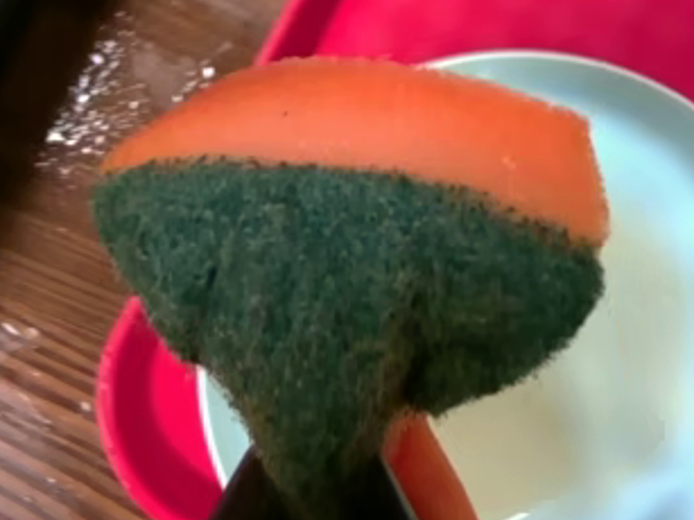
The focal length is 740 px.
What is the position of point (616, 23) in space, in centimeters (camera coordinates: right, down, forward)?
(9.0, -7.9, 24.6)

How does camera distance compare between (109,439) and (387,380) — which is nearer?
(387,380)

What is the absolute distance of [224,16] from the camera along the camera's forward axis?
0.232m

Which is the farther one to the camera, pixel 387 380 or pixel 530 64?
pixel 530 64

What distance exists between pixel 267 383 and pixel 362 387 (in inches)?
0.40

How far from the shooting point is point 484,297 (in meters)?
0.083

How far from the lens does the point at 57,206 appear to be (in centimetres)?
23.0

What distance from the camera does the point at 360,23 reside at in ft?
0.772

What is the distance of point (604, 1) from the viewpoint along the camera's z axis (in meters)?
0.244

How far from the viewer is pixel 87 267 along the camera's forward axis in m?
0.232

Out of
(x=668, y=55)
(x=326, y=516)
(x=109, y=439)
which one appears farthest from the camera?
(x=668, y=55)

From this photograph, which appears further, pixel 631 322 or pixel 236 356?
pixel 631 322

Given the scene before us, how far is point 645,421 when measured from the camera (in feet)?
0.835

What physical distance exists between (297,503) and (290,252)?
27mm

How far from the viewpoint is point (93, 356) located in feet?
0.770

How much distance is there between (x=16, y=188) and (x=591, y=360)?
0.195 m

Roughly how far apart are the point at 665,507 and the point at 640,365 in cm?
4.9

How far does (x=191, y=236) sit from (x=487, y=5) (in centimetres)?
18.8

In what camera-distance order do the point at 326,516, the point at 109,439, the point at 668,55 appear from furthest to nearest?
the point at 668,55 > the point at 109,439 > the point at 326,516

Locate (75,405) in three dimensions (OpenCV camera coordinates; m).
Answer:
(-0.088, 0.047, 0.235)

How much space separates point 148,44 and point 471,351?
181 millimetres

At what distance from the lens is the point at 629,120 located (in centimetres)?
23.5

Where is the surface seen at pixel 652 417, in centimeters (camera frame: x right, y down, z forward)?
(10.3, 5.3, 25.5)
